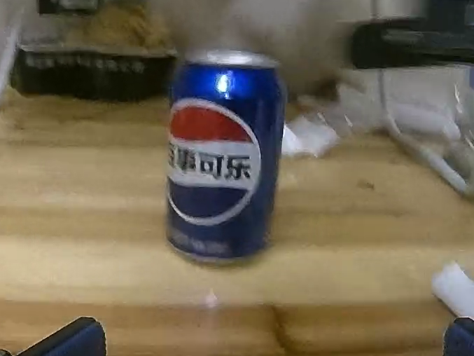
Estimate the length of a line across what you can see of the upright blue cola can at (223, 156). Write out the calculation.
Physical span ~ 6.1 cm
Endpoints: (167, 153), (280, 160)
Span in pixels = sqrt((280 - 167)**2 + (160 - 153)**2) = 113 px
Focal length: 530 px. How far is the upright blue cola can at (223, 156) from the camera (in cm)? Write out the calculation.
Depth = focal length * physical span / span in pixels = 530 * 6.1 / 113 = 28.6 cm
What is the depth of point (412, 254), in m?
0.347
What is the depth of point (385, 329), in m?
0.262
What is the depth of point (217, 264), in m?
0.303
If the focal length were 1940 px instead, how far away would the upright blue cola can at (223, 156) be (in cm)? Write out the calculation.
Depth = focal length * physical span / span in pixels = 1940 * 6.1 / 113 = 104.7 cm
